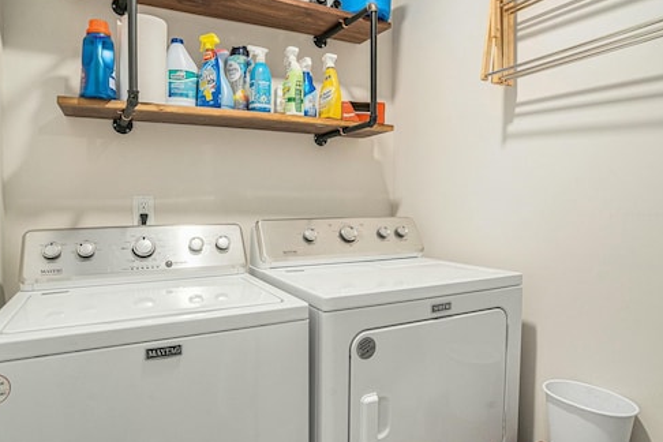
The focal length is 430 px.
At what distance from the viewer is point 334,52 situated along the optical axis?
6.87 feet

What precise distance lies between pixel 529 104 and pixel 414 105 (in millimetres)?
669

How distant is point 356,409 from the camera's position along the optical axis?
3.96ft

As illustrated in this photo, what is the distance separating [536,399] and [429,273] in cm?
60

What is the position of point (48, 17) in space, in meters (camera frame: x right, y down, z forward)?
(-1.02, -0.74, 1.53)

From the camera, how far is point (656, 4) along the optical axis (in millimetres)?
1175

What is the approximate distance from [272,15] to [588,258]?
151 centimetres

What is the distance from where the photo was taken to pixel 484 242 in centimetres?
177

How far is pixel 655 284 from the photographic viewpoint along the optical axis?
1.22 meters

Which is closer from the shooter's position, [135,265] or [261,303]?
[261,303]

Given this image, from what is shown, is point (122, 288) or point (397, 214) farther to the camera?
point (397, 214)

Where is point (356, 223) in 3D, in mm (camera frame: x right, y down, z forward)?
(112, 7, 1886)

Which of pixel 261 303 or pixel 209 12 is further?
pixel 209 12

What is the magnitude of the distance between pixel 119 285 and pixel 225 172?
25.6 inches

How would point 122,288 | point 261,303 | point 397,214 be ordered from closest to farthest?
point 261,303, point 122,288, point 397,214

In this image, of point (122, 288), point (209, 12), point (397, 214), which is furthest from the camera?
point (397, 214)

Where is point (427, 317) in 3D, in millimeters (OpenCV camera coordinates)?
(291, 289, 1303)

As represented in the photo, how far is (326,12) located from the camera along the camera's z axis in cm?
176

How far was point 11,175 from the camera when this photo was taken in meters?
1.51

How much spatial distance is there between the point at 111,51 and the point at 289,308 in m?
1.00

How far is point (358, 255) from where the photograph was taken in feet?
6.01

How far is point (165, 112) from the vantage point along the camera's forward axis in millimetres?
1459

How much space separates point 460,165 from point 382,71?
731mm
